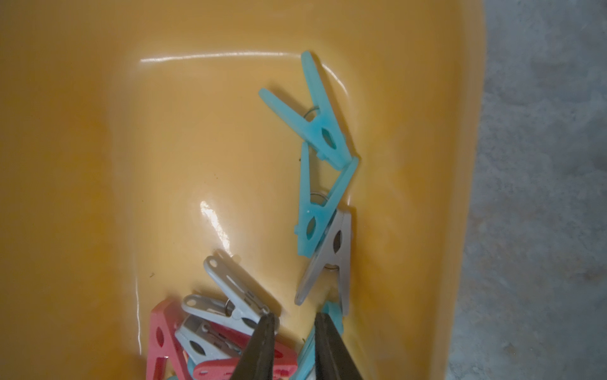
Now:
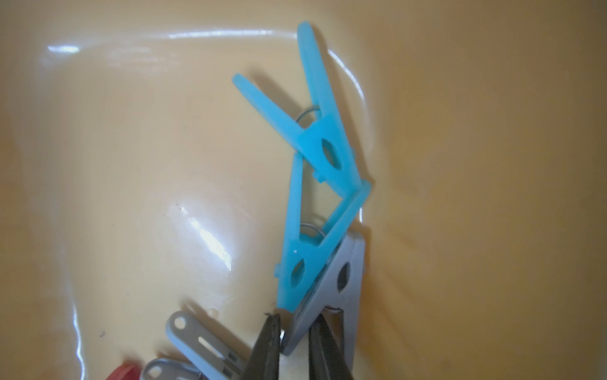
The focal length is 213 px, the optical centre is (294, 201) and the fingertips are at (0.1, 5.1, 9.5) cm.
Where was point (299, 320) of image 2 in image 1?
[309, 272]
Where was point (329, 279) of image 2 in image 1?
[327, 243]
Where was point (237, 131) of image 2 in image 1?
[261, 125]
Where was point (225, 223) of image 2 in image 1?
[251, 191]
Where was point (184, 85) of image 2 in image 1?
[224, 89]
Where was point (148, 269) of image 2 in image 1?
[191, 224]
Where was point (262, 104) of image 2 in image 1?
[279, 105]
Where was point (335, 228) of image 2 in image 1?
[334, 193]
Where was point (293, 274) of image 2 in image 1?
[307, 229]
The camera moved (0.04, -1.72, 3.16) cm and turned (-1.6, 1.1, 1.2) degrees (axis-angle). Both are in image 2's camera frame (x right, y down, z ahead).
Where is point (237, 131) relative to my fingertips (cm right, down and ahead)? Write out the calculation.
Same point in image 1: (261, 125)
Lens distortion: small
Corrected for the turn = (261, 125) rotated by (1.6, -1.1, -1.2) degrees = (255, 119)
Parallax in x = 255 - 237 = 18 px
Pixels from centre = 255 - 294 = -39 px
Depth = (focal length × move right - pixels from centre × move ahead) / parallax = (213 × 0.04 - (-39) × 3.16) / 18 = (8.52 - (-123.24)) / 18 = 131.76 / 18 = 7.3 cm
Right of the camera ≈ -1.9 cm
Down from the camera ≈ -2.2 cm
From the fingertips = (right, down, depth) - fingertips = (-1.9, -2.2, 7.3) - (0.1, 5.1, 9.5) = (-2.0, -7.3, -2.2) cm
Between the fingers? no
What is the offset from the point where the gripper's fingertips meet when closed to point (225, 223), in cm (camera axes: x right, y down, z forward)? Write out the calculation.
Same point in image 1: (251, 191)
Lens distortion: small
Corrected for the turn = (251, 191) rotated by (1.6, -1.1, -1.2) degrees = (246, 186)
Parallax in y = 186 - 223 = -37 px
Pixels from centre = 186 - 201 = -15 px
Depth = (focal length × move down - pixels from centre × move ahead) / parallax = (213 × (-1.72) - (-15) × 3.16) / (-37) = (-366.36 - (-47.4)) / (-37) = -318.96 / (-37) = 8.6 cm
Right of the camera = (x - centre x) × depth / focal length = (225 - 294) × 8.6 / 213 = -2.8 cm
Down from the camera = (y - centre y) × depth / focal length = (223 - 201) × 8.6 / 213 = 0.9 cm
From the fingertips = (right, down, depth) - fingertips = (-2.8, 0.9, 8.6) - (0.1, 5.1, 9.5) = (-2.9, -4.2, -0.9) cm
Between the fingers? no
